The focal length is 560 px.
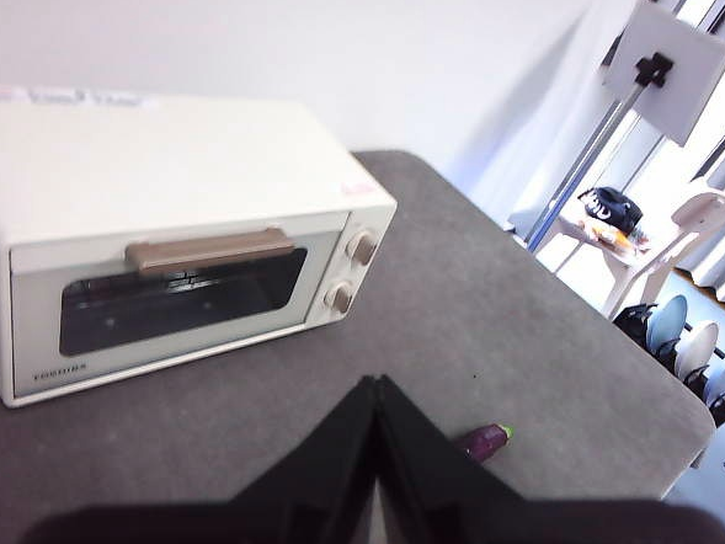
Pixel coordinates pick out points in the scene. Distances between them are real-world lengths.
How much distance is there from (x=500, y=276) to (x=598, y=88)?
0.962 metres

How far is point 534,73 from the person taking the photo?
1.348 metres

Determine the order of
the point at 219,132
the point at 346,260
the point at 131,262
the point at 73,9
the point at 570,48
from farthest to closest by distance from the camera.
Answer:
the point at 570,48 > the point at 73,9 > the point at 346,260 > the point at 219,132 > the point at 131,262

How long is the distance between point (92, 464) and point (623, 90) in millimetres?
1248

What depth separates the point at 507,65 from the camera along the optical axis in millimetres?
1253

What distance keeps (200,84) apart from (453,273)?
0.471m

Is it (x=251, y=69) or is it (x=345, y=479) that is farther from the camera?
(x=251, y=69)

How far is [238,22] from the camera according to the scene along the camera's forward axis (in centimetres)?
77.6

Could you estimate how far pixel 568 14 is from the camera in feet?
4.169

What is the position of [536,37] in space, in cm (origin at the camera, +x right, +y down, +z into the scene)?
(38.7, -52.3, 125.3)

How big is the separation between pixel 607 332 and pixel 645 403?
0.465 ft

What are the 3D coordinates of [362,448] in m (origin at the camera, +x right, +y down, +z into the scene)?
(0.000, 0.031, 0.099)

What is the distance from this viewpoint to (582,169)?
4.440 ft

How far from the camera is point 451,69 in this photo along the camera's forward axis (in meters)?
1.137

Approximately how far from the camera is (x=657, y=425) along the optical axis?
785mm

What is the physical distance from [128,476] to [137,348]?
110mm

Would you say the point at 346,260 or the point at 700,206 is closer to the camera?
the point at 346,260

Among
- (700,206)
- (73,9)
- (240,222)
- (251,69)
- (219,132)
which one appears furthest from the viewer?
(700,206)

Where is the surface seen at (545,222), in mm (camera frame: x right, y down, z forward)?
(482, -131, 1464)

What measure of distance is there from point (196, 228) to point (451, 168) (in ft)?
3.397

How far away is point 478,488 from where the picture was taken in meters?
0.080

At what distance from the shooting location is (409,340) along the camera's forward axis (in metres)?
0.736

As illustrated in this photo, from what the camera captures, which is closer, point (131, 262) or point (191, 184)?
point (131, 262)
